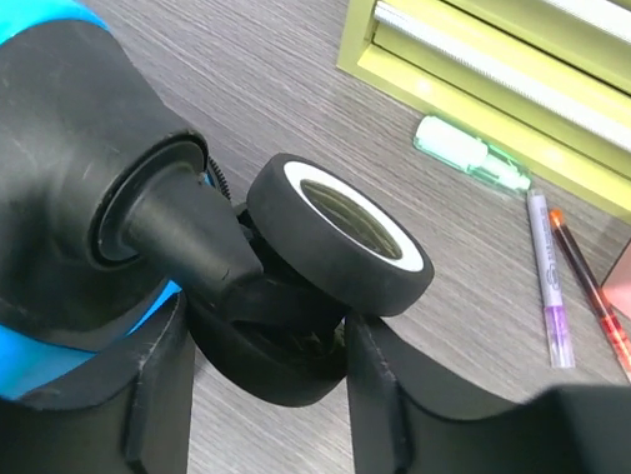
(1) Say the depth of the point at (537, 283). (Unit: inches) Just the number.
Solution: 12.9
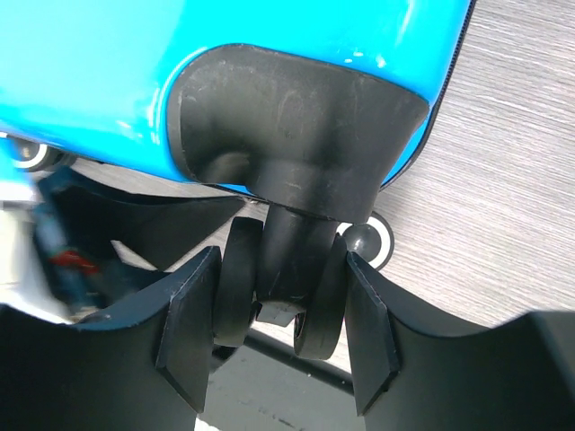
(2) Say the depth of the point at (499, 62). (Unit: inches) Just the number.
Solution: 11.3
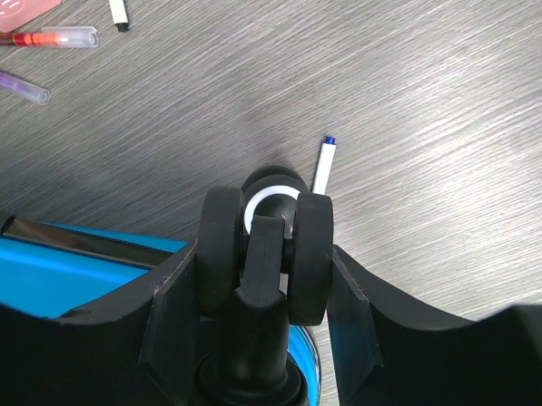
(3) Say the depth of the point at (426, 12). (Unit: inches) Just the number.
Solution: 9.5
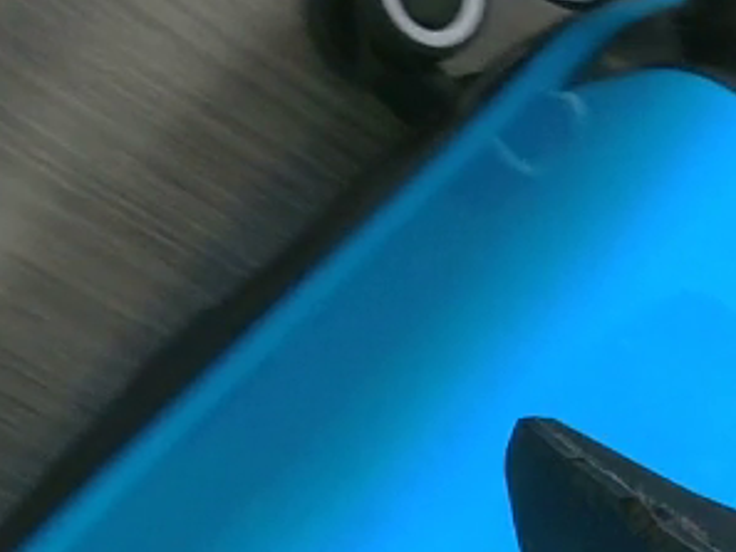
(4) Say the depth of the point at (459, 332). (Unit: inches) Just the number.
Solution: 8.5
